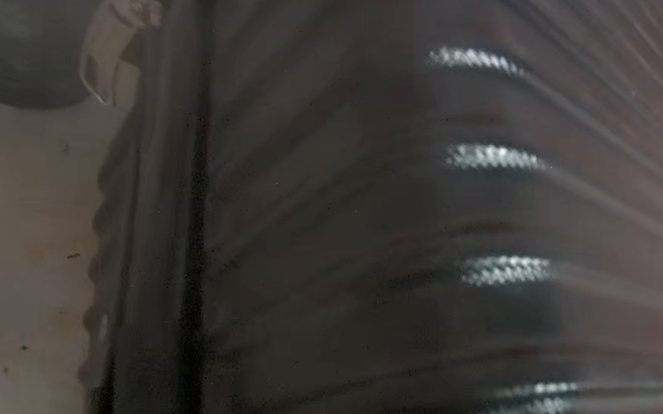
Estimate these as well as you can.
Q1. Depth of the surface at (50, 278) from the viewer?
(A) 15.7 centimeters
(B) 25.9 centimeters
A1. (B) 25.9 centimeters

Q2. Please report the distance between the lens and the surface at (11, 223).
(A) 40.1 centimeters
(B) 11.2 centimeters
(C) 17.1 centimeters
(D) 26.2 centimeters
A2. (D) 26.2 centimeters

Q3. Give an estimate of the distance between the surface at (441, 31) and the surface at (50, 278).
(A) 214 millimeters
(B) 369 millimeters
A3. (A) 214 millimeters

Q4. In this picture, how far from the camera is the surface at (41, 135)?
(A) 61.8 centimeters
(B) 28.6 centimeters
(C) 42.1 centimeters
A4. (B) 28.6 centimeters

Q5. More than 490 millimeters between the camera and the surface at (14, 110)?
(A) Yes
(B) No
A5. (B) No

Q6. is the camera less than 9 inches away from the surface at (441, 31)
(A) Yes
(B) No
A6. (A) Yes

